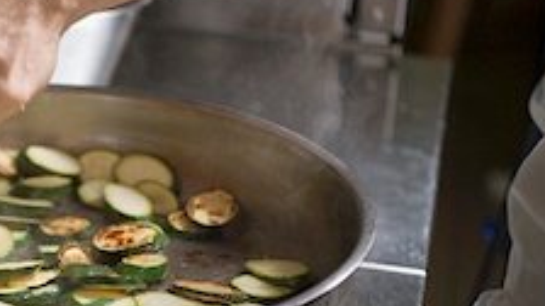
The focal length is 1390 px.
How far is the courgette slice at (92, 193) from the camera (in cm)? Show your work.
Edges: (76, 192), (104, 192)
Actual size ~ 2.6 cm
Apparent size = 104 - 76 = 28 px
Distance from the camera = focal length * actual size / apparent size = 1390 * 2.6 / 28 = 129.1 cm
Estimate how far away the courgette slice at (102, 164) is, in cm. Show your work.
Edges: (78, 160), (119, 160)
Actual size ~ 3.9 cm
Apparent size = 119 - 78 = 41 px
Distance from the camera = focal length * actual size / apparent size = 1390 * 3.9 / 41 = 132.2 cm
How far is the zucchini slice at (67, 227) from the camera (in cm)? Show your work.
Edges: (38, 226), (90, 226)
Actual size ~ 4.8 cm
Apparent size = 90 - 38 = 52 px
Distance from the camera = focal length * actual size / apparent size = 1390 * 4.8 / 52 = 128.3 cm
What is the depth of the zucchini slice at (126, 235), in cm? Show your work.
Edges: (90, 242), (162, 231)
Actual size ~ 6.2 cm
Apparent size = sqrt((162 - 90)**2 + (242 - 231)**2) = 73 px
Distance from the camera = focal length * actual size / apparent size = 1390 * 6.2 / 73 = 118.1 cm
